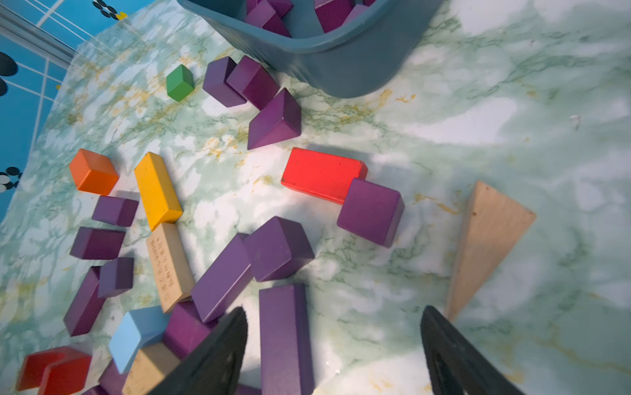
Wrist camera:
Q: What is the position of the long purple bar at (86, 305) in centimeters, measured from the camera along the axes x right, y down, z forward?
A: (-24.1, 10.4, 22.0)
